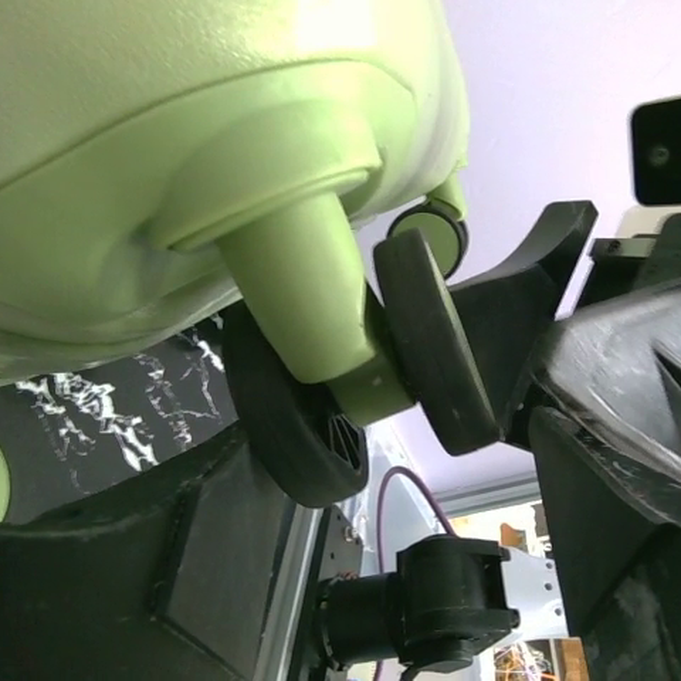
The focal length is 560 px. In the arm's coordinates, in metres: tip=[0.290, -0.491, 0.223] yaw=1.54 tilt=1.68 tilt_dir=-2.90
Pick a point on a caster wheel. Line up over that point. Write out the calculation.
Caster wheel: pixel (433, 351)
Where the gripper would land: (417, 417)
Error right in the image ≈ -0.035 m (as if seen from straight overhead; perspective puts the point's pixel right of the landing spot)
Error up in the image ≈ -0.027 m (as if seen from straight overhead; perspective puts the point's pixel above the landing spot)
Image right, in the arm's axes = (cos(yaw), sin(yaw)) = (cos(1.54), sin(1.54)) = (0.031, 1.000)
Image up, in the arm's axes = (-sin(yaw), cos(yaw)) = (-1.000, 0.031)
Move = error right * image right + error up * image up = -0.035 * (0.031, 1.000) + (-0.027) * (-1.000, 0.031) = (0.026, -0.036) m
Target = tip + move = (0.290, -0.491) + (0.026, -0.036) = (0.316, -0.527) m
Length of the move = sqrt(0.026^2 + (-0.036)^2) = 0.044 m
Lined up already (within 0.02 m)? 0.044 >= 0.02, so no
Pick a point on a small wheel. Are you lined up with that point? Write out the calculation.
Small wheel: pixel (311, 447)
Where the gripper would land: (417, 417)
Error right in the image ≈ -0.029 m
Error up in the image ≈ -0.036 m
Image right, in the arm's axes = (cos(yaw), sin(yaw)) = (cos(1.54), sin(1.54)) = (0.031, 1.000)
Image up, in the arm's axes = (-sin(yaw), cos(yaw)) = (-1.000, 0.031)
Move = error right * image right + error up * image up = -0.029 * (0.031, 1.000) + (-0.036) * (-1.000, 0.031) = (0.035, -0.030) m
Target = tip + move = (0.290, -0.491) + (0.035, -0.030) = (0.325, -0.521) m
Length of the move = sqrt(0.035^2 + (-0.030)^2) = 0.046 m
Lined up (within 0.02 m)? 0.046 >= 0.02, so no
